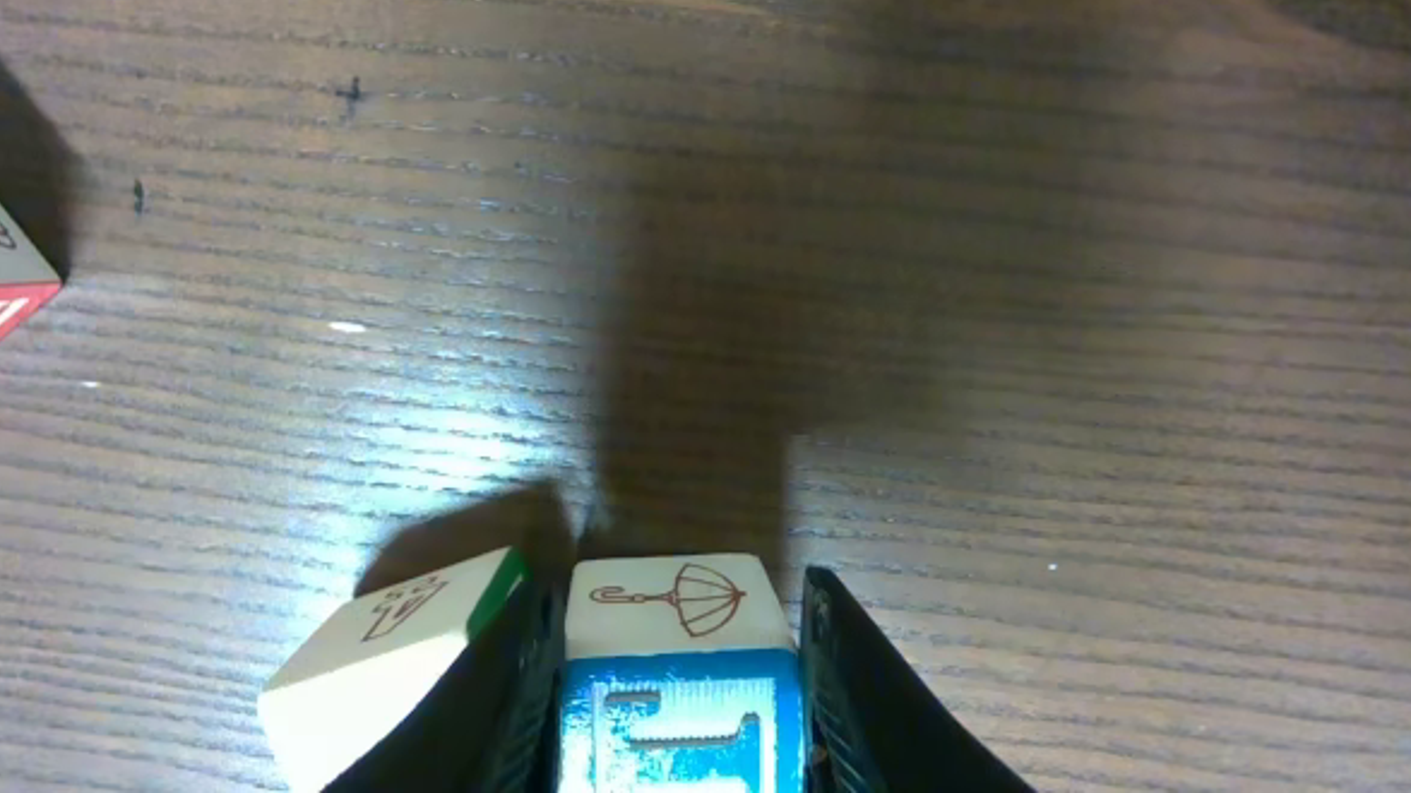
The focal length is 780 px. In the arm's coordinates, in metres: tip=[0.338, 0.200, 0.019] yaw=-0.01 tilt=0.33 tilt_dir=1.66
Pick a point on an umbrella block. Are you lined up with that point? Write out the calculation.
Umbrella block: pixel (669, 609)
Going straight down, the gripper lands at: (664, 643)
Gap right in the picture ≈ 0.000 m
Gap up in the picture ≈ 0.002 m
Picture right, in the arm's axes = (cos(yaw), sin(yaw)) = (cos(-0.01), sin(-0.01)) = (1.000, -0.010)
Picture up, in the arm's axes = (-sin(yaw), cos(yaw)) = (0.010, 1.000)
Move = gap right × picture right + gap up × picture up = 0.000 × (1.000, -0.010) + 0.002 × (0.010, 1.000) = (0.000, 0.002) m
Target = tip + move = (0.338, 0.200) + (0.000, 0.002) = (0.338, 0.202) m
Length of the move = √(0.000² + 0.002²) = 0.002 m
Lined up (within 0.02 m)? 0.002 < 0.02, so yes
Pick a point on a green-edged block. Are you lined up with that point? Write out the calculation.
Green-edged block: pixel (397, 645)
Going straight down, the gripper lands at: (664, 643)
Gap right in the picture ≈ -0.037 m
Gap up in the picture ≈ -0.005 m
Picture right, in the arm's axes = (cos(yaw), sin(yaw)) = (cos(-0.01), sin(-0.01)) = (1.000, -0.010)
Picture up, in the arm's axes = (-sin(yaw), cos(yaw)) = (0.010, 1.000)
Move = gap right × picture right + gap up × picture up = -0.037 × (1.000, -0.010) + (-0.005) × (0.010, 1.000) = (-0.037, -0.005) m
Target = tip + move = (0.338, 0.200) + (-0.037, -0.005) = (0.301, 0.195) m
Length of the move = √((-0.037)² + (-0.005)²) = 0.037 m
Lined up (within 0.02 m)? 0.037 ≥ 0.02, so no
